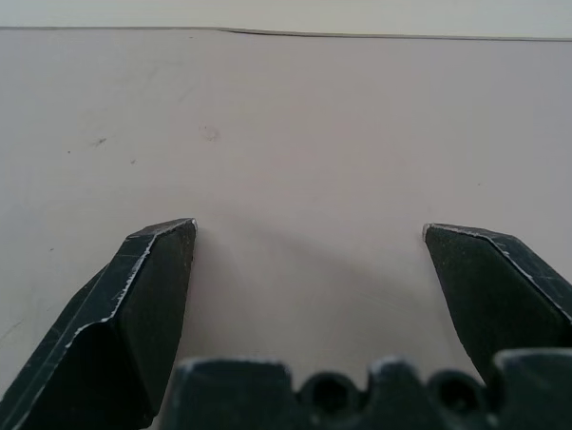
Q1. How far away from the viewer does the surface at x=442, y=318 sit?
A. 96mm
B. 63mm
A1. A

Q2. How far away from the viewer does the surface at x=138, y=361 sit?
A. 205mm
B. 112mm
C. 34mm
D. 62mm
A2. D

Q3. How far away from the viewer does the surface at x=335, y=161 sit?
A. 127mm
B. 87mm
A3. A

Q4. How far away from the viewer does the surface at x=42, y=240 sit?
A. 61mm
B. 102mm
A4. B

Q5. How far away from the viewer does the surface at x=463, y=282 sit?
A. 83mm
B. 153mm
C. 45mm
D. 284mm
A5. A

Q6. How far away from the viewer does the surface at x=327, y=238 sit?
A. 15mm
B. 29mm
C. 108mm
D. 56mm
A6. C

